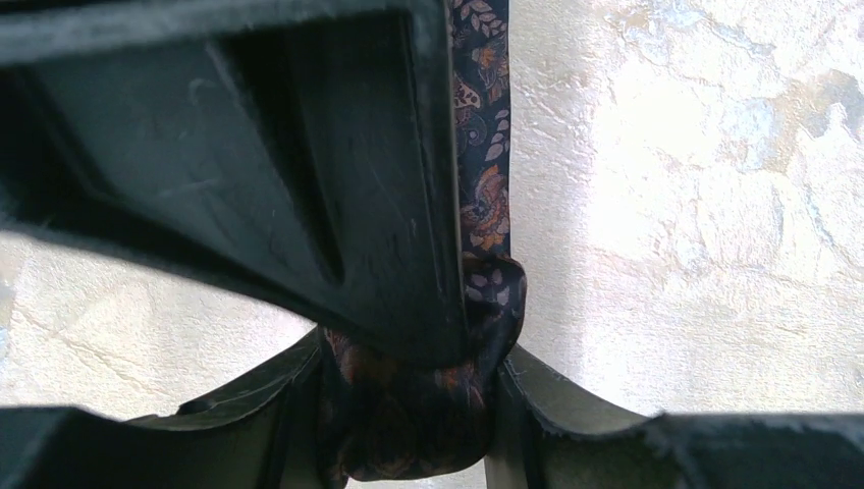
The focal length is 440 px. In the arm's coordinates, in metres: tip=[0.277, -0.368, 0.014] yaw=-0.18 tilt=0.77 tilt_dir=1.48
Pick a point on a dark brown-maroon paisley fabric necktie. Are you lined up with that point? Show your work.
Dark brown-maroon paisley fabric necktie: at (487, 194)
Going straight down, the gripper lands at: (415, 318)
Gap right in the image ≈ 0.022 m
Gap up in the image ≈ 0.040 m
Image right, in the arm's axes = (cos(yaw), sin(yaw)) = (cos(-0.18), sin(-0.18)) = (0.984, -0.179)
Image up, in the arm's axes = (-sin(yaw), cos(yaw)) = (0.179, 0.984)
Move = gap right × image right + gap up × image up = 0.022 × (0.984, -0.179) + 0.040 × (0.179, 0.984) = (0.029, 0.035) m
Target = tip + move = (0.277, -0.368) + (0.029, 0.035) = (0.306, -0.333) m
Distance to move = √(0.029² + 0.035²) = 0.045 m
Lined up (within 0.02 m)? 0.045 ≥ 0.02, so no
